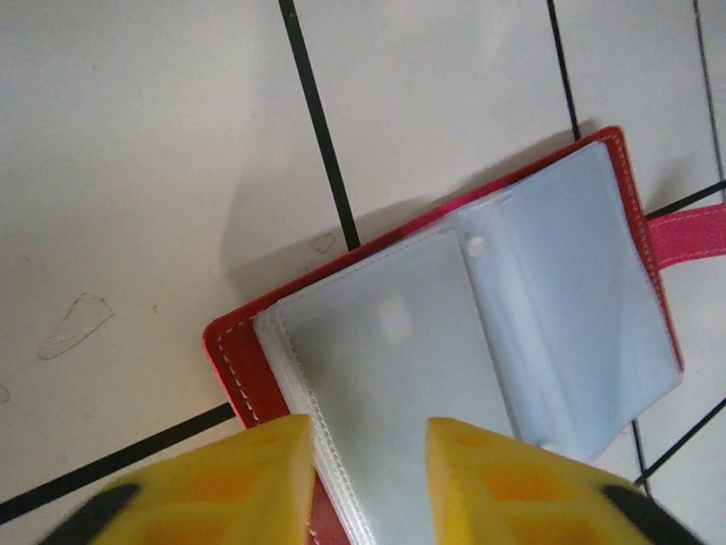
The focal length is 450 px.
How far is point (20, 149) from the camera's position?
3.32 inches

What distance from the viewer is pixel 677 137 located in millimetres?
193

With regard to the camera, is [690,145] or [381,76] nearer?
[381,76]

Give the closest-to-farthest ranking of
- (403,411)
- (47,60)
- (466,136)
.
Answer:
(47,60) → (403,411) → (466,136)

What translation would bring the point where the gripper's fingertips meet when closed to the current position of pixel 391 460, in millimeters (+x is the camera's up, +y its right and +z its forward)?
(-12, 6, 18)

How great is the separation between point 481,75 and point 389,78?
0.035 meters

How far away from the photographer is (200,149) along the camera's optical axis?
0.328 ft

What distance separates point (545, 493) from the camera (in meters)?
0.070

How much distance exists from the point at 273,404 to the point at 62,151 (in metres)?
0.068

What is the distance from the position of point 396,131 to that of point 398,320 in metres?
0.053

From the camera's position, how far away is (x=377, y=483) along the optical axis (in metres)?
0.110

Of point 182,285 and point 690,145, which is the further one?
point 690,145

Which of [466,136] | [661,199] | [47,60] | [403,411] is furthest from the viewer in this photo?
[661,199]

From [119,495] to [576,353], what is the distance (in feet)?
0.434

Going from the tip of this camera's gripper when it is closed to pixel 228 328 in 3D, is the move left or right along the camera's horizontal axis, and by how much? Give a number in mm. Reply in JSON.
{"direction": "left", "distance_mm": 30}

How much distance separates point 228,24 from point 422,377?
0.319 ft

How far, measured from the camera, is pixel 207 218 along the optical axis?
10.1 cm

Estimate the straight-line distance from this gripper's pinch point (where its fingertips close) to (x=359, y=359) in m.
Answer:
0.020

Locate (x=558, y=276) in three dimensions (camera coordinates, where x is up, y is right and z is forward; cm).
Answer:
(0.0, 6.2, 14.0)

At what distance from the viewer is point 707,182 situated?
0.674ft

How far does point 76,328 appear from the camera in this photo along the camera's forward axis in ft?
0.291

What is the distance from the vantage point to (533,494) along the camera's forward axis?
2.85 inches

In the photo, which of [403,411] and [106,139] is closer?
[106,139]

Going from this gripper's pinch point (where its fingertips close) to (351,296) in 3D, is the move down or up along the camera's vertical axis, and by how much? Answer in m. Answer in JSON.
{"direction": "up", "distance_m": 0.029}

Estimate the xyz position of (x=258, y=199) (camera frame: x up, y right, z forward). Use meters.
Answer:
(0.018, -0.024, 0.106)

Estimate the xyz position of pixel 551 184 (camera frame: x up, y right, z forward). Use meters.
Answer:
(0.028, 0.060, 0.140)
